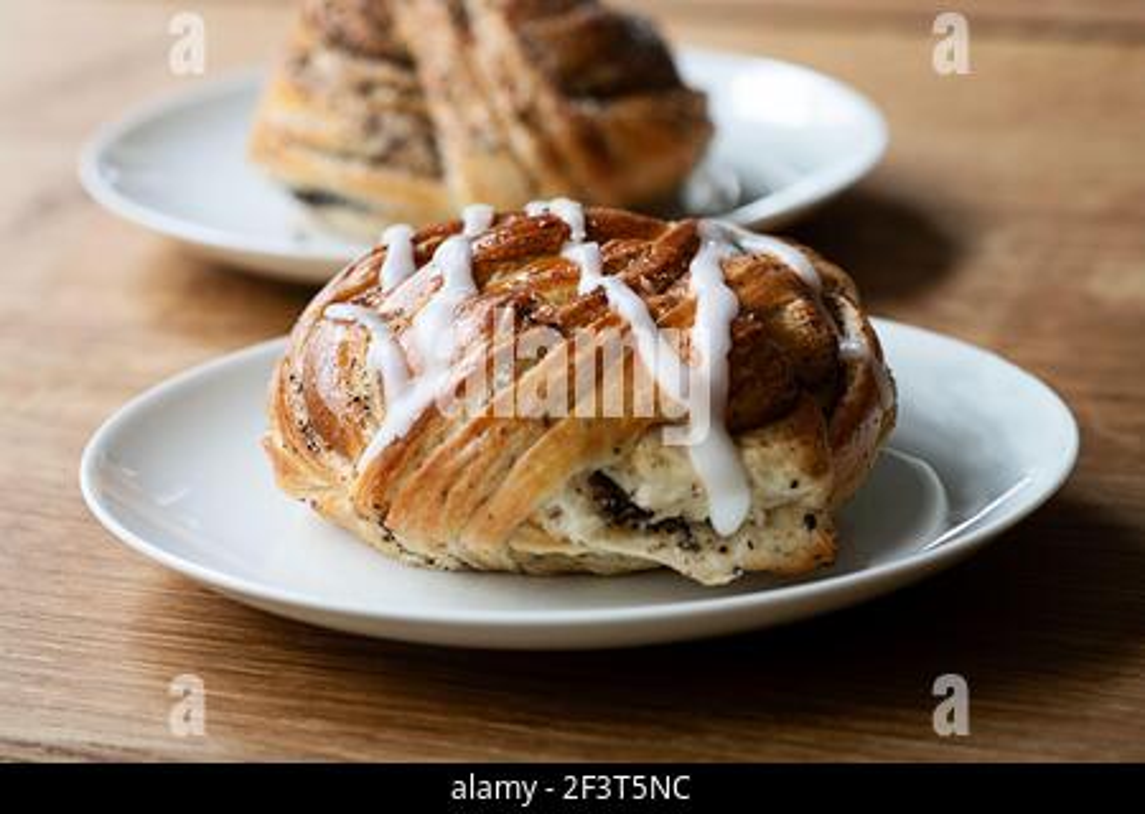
Input: How much distance separates the camera from the white ceramic plate located at (342, 581)? Tell me briefly.
Output: 54.1cm.
Input: From the image, estimate how long the white ceramic plate located at (342, 581) really is. Tell me briefly.
Output: Estimated 17.3cm.
